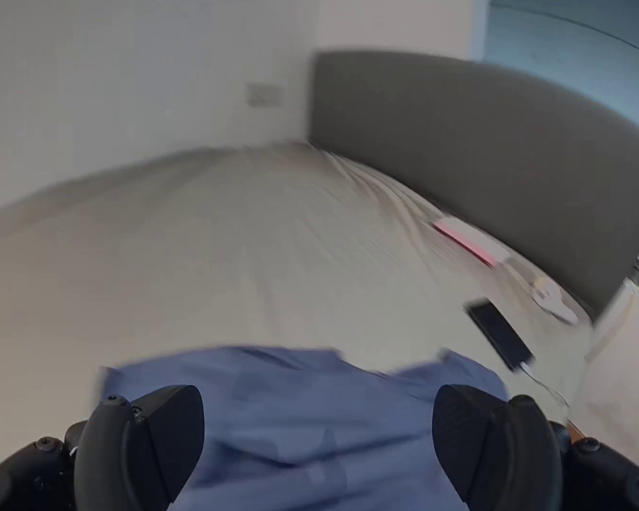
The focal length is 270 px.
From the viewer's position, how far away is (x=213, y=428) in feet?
0.854

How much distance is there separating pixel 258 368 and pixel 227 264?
0.794 ft

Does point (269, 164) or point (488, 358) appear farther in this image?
point (269, 164)

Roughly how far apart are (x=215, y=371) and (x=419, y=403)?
28.1 centimetres

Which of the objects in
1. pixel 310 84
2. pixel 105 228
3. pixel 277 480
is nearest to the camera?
pixel 277 480

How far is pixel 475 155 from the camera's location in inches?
27.57

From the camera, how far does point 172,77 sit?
881mm

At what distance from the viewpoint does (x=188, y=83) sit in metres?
0.939

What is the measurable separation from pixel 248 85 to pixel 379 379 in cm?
129.3

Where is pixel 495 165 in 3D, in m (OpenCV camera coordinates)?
(0.506, -0.263, 0.657)

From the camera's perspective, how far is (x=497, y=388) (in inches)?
13.32

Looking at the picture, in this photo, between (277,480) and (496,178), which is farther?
(496,178)

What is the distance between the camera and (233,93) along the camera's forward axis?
3.547 feet

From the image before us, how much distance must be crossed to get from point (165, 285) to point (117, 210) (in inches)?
16.02

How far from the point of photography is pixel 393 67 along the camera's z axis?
2.676 ft

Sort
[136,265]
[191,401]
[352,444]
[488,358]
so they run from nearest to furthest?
[191,401], [352,444], [488,358], [136,265]

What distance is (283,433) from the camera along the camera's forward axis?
270mm

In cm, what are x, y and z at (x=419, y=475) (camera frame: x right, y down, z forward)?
(12.0, 26.1, 23.9)

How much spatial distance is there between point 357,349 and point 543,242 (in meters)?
0.624

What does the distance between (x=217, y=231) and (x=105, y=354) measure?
1.200ft

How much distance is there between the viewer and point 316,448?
25.9 cm

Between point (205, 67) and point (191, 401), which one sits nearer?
point (191, 401)

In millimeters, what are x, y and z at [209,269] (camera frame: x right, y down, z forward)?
(-212, 26, 497)
